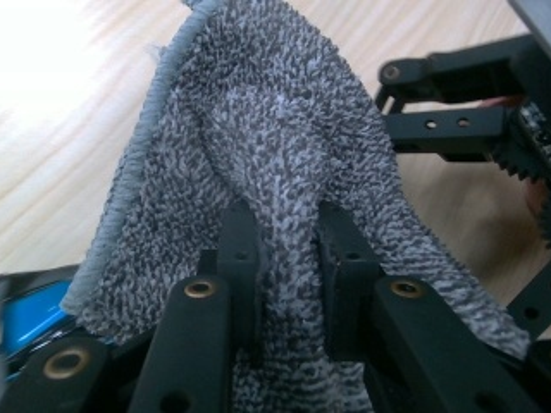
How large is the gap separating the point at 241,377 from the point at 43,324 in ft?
0.26

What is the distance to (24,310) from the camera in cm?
11.9

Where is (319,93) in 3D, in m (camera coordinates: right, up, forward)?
(0.011, 0.027, 0.092)

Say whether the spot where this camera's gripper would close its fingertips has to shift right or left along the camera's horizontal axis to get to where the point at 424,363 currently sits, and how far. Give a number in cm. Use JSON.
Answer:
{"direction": "right", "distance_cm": 1.9}

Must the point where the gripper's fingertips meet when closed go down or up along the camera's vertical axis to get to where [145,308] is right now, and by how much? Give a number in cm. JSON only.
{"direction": "down", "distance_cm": 1.8}

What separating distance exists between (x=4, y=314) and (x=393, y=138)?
0.478 feet

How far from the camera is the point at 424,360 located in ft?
0.17

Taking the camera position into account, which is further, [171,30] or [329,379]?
[171,30]

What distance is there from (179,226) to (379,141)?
5.5cm

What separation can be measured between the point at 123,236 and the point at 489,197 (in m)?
0.18

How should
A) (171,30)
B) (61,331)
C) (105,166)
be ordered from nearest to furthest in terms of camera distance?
1. (61,331)
2. (105,166)
3. (171,30)

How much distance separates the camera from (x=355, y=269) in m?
0.07

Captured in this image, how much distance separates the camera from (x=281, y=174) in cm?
8.4

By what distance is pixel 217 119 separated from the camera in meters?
0.09

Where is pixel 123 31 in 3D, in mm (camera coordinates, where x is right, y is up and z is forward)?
(-88, 101, 209)

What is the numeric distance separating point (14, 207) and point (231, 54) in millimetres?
134

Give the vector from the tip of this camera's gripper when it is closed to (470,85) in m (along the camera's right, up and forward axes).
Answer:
(0.065, 0.048, 0.016)

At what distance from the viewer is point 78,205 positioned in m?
0.17

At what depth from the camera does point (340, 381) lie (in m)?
0.08

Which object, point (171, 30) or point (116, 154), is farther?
point (171, 30)

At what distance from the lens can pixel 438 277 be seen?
0.278ft

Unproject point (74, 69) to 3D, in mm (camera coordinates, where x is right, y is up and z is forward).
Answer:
(-110, 75, 196)

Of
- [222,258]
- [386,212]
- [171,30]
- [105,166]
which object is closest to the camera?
[222,258]

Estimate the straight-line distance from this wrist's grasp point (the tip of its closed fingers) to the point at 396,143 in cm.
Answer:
5.7

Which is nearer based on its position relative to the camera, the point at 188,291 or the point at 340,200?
the point at 188,291

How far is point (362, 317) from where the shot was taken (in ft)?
0.24

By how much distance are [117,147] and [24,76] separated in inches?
2.79
